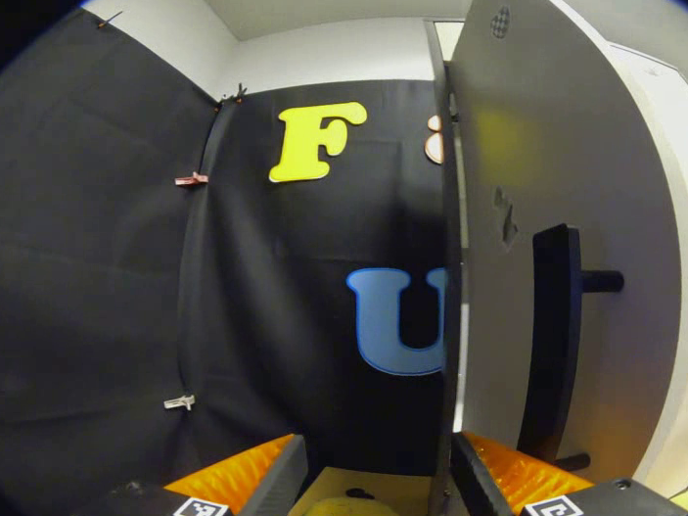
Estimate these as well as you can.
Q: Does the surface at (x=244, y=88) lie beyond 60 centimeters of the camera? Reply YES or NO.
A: YES.
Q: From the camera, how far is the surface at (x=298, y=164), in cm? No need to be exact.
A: 88 centimeters.
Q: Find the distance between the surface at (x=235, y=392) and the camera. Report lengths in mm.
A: 797 millimeters.
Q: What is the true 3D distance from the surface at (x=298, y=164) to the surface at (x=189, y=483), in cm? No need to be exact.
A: 91 centimeters.
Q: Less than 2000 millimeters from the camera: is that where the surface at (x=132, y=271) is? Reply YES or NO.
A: YES.
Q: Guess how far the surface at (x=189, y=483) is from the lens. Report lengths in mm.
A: 76 millimeters.
